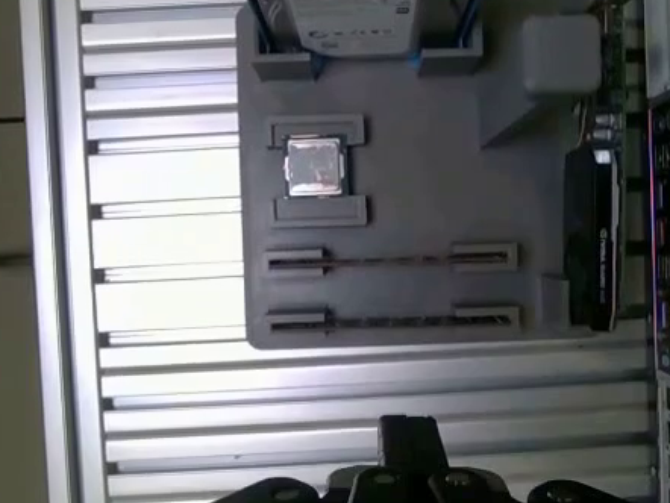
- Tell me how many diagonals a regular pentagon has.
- A regular pentagon has five diagonals.
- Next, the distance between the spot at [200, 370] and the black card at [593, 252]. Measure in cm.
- 23.7 centimeters
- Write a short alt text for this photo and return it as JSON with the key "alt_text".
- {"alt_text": "Computer parts held in a grey fixture on a slatted metal surface, with a black gripper at the bottom edge"}
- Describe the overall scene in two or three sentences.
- A grey fixture holding computer parts, including a square processor chip and a black card, sits on a slatted metal surface. Bright light reflects off the slats on the left, and black gripper parts show along the bottom edge.
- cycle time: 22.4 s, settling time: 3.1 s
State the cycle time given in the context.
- 22.4 s
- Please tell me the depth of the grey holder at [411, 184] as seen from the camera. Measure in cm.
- 35.7 centimeters
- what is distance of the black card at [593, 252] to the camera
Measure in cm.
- 28.6 centimeters
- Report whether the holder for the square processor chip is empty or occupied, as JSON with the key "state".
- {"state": "occupied"}
